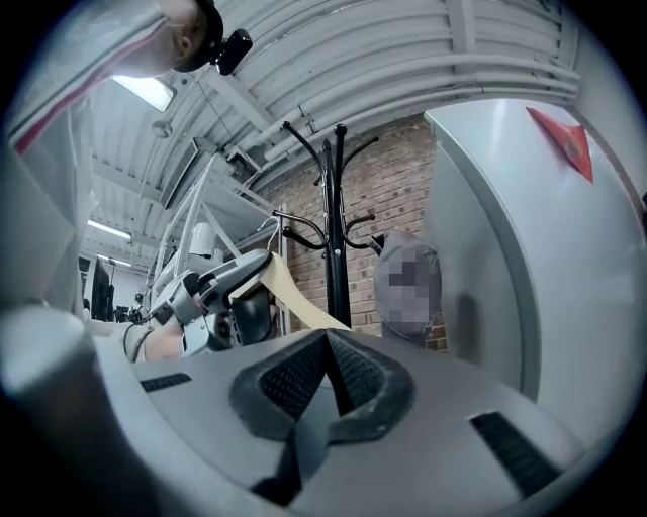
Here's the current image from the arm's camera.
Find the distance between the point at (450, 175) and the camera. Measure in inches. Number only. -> 9.8
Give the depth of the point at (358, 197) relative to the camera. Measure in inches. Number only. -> 37.6
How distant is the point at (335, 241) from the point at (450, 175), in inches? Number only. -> 11.7
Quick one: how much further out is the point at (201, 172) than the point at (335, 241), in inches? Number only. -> 35.2
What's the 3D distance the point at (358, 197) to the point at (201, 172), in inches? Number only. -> 64.4
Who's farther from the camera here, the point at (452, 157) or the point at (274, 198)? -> point at (274, 198)
